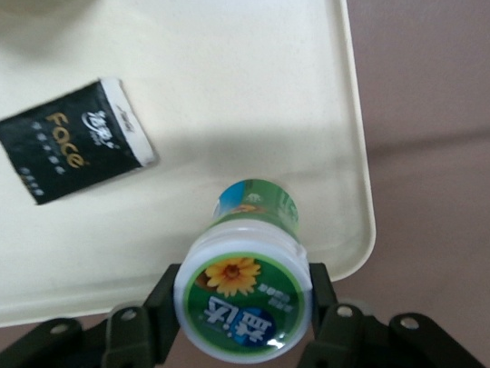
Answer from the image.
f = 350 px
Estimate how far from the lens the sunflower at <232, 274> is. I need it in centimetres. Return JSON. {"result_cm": 12.7}
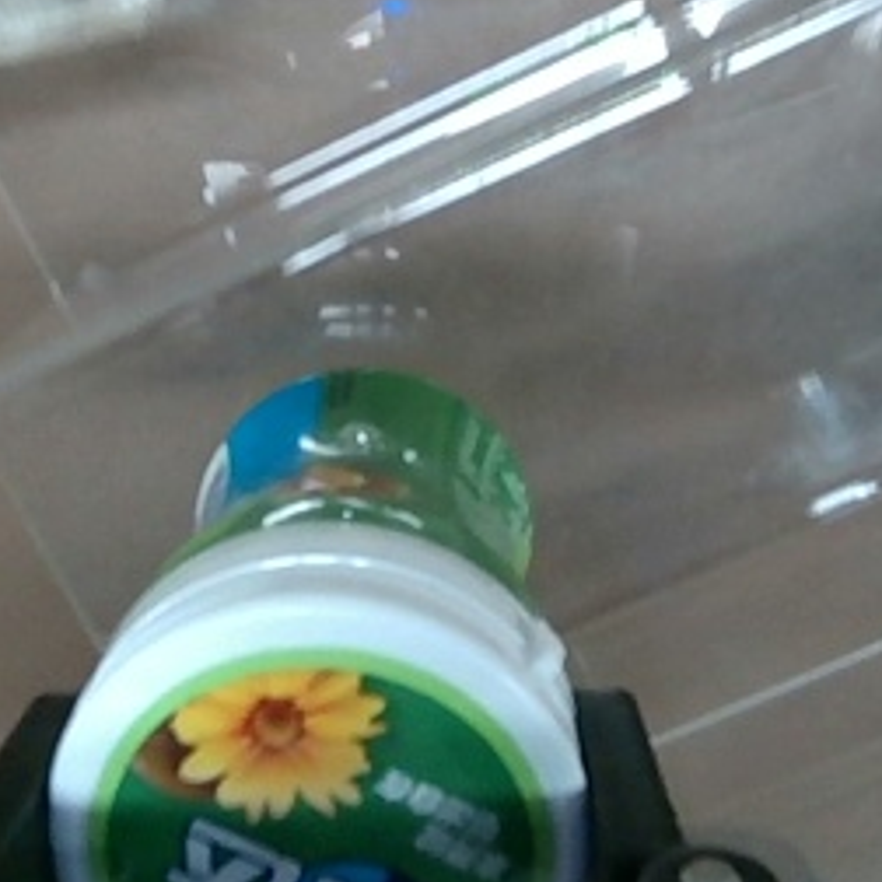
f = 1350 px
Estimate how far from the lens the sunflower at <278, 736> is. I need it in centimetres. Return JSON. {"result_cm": 13.1}
